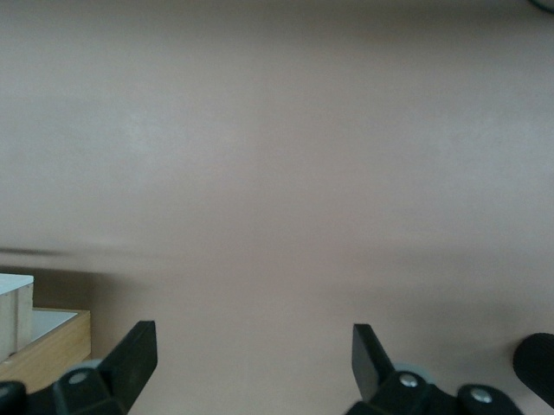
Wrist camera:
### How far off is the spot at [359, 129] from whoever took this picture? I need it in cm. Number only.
52.3

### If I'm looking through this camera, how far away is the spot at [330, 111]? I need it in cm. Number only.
52.2

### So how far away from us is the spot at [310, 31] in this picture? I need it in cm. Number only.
51.2

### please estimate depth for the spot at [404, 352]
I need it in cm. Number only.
55.2

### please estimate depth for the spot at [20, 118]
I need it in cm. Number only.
53.4

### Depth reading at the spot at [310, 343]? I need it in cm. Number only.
55.4

